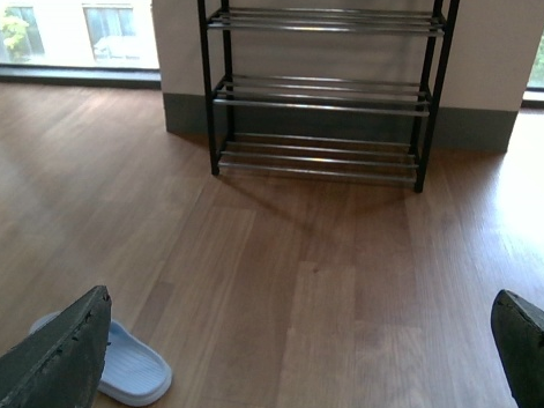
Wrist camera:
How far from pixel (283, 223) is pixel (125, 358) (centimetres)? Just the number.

42.4

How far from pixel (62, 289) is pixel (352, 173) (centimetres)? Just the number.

70.1

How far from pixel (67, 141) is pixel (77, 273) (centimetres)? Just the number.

57.5

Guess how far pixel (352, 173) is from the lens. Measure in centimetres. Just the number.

114.5

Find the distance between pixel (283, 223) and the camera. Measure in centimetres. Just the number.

97.1

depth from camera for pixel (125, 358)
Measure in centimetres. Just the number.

67.8

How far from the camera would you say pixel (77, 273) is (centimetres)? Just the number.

83.8

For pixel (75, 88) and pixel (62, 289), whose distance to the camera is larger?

pixel (75, 88)

